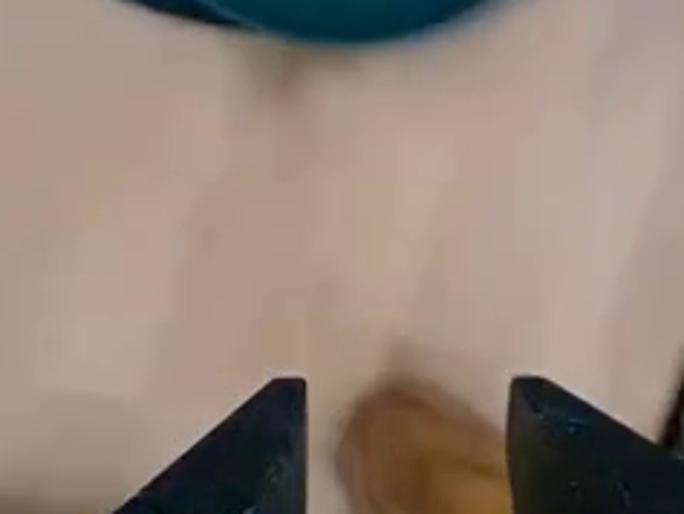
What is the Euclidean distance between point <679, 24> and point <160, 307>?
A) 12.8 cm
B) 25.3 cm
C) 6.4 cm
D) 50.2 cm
B
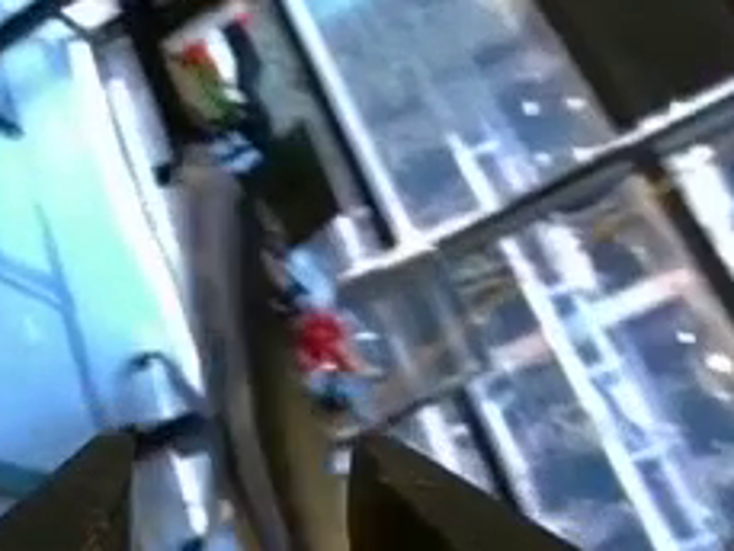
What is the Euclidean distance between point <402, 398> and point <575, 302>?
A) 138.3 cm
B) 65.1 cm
B
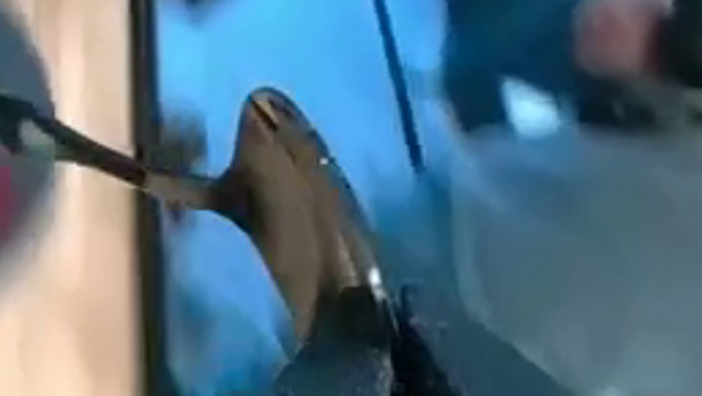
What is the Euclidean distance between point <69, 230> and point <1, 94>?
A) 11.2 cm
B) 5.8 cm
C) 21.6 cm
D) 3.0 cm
A
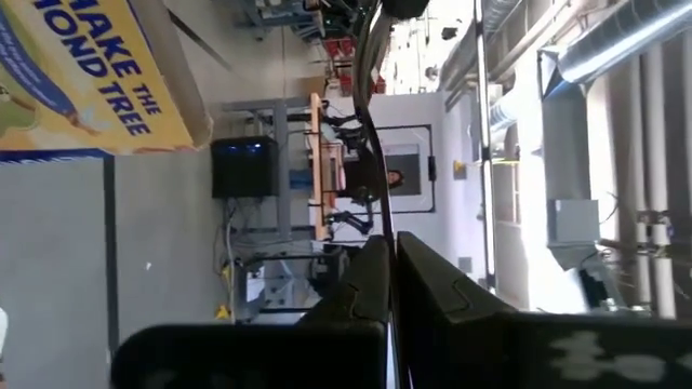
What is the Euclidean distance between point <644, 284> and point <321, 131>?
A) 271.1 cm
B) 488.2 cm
A
